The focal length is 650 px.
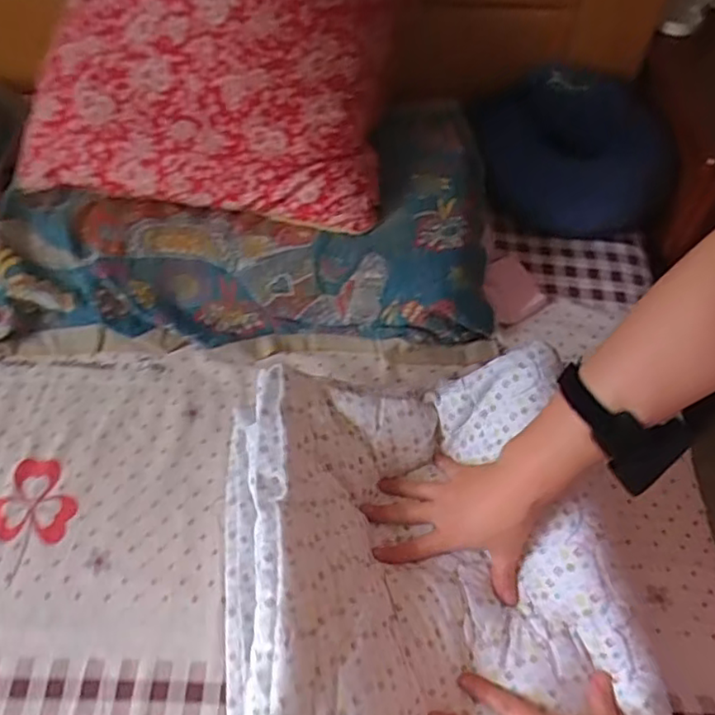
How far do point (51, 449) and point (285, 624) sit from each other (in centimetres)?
37.9

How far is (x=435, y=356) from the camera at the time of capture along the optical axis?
81.4cm

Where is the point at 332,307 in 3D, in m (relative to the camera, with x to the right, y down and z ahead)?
(-0.031, -0.062, 0.808)

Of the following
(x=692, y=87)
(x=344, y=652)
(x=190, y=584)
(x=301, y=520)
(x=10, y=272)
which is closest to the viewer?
(x=344, y=652)

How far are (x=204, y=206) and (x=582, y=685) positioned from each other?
0.670 meters

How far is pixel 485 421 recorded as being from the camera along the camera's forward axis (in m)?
0.664

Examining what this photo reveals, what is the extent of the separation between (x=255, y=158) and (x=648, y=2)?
2.016ft

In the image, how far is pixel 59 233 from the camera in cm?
79.5

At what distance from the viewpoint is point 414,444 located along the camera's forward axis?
675mm

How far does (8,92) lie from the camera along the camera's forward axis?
1.004 meters

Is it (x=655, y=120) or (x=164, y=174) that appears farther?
(x=655, y=120)

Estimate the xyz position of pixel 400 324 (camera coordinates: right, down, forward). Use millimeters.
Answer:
(53, -40, 807)

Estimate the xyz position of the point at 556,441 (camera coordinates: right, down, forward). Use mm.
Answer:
(160, 68, 524)

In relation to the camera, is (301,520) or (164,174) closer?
(301,520)

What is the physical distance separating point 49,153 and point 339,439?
0.534m

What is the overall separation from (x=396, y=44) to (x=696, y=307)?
1.873 ft

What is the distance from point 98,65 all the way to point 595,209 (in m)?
0.698

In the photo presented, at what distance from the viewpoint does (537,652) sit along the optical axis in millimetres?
568

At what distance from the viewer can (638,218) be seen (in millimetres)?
943

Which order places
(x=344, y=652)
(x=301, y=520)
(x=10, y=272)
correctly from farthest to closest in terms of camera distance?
(x=10, y=272), (x=301, y=520), (x=344, y=652)

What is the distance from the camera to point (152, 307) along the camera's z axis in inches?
31.33

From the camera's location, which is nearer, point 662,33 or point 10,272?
point 10,272

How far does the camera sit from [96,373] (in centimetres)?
79.7
